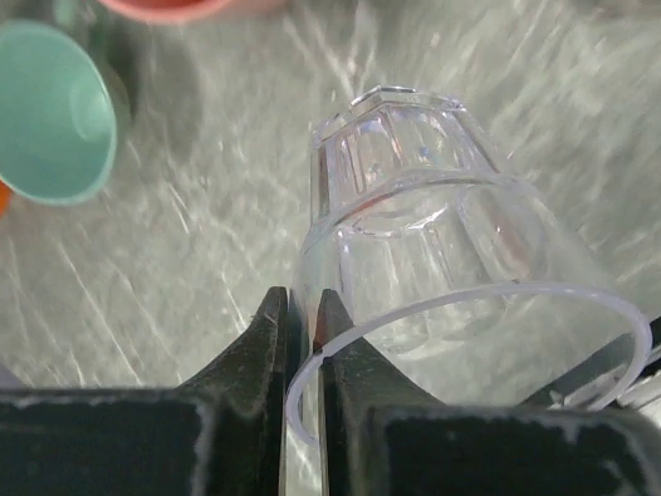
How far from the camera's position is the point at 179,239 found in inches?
13.35

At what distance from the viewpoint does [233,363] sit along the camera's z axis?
0.271 ft

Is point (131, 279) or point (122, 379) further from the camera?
point (122, 379)

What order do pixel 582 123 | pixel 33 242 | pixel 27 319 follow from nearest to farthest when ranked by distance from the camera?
1. pixel 582 123
2. pixel 33 242
3. pixel 27 319

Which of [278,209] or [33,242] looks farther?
[33,242]

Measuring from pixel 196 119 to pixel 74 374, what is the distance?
0.24 metres

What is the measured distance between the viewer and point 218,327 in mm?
361

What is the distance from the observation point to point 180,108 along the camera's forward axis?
12.05 inches

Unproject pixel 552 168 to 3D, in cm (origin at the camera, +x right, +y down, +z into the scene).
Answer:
(13.1, -4.7, 29.5)

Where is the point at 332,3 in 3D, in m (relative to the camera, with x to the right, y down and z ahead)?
(0.001, -0.139, 0.275)

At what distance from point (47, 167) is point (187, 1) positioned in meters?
0.14

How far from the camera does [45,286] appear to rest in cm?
36.6

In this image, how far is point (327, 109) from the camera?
297 mm

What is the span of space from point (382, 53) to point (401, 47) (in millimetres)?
11

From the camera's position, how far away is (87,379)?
39.4cm

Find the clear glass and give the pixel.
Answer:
[439, 248]

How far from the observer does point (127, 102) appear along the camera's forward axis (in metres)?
0.28

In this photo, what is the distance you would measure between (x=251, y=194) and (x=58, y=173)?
0.12 m
